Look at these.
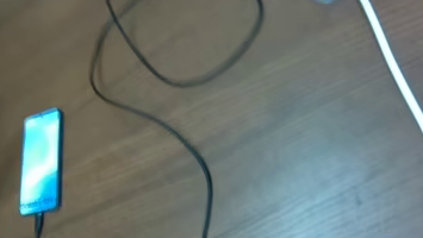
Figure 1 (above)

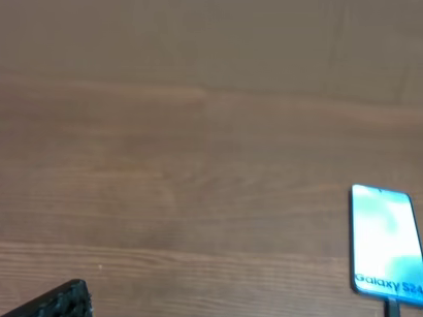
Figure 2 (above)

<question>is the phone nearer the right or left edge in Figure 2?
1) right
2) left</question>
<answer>1) right</answer>
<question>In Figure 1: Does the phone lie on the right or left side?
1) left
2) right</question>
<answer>1) left</answer>
